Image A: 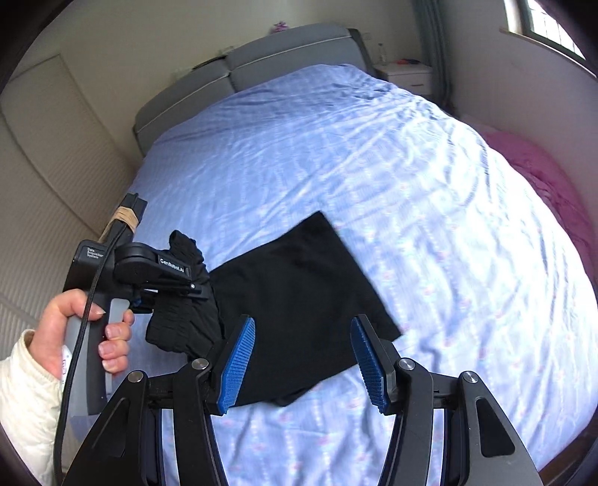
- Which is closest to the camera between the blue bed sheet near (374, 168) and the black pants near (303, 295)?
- The black pants.
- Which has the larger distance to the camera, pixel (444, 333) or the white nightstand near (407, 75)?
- The white nightstand near (407, 75).
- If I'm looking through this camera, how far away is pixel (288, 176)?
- 55.5cm.
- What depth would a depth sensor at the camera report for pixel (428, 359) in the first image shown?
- 25.7cm.
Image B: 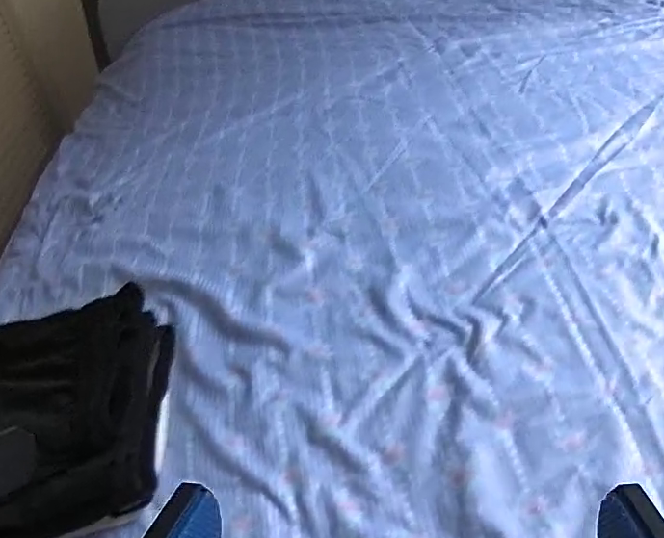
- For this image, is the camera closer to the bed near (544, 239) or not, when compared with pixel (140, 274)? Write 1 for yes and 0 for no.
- 1
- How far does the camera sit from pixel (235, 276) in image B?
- 73.9cm.
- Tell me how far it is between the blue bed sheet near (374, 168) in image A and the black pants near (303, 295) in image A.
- 33.3cm.
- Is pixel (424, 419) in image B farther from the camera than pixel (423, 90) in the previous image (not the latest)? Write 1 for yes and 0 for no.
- 0
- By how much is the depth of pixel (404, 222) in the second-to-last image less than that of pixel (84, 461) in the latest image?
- 10.3cm.
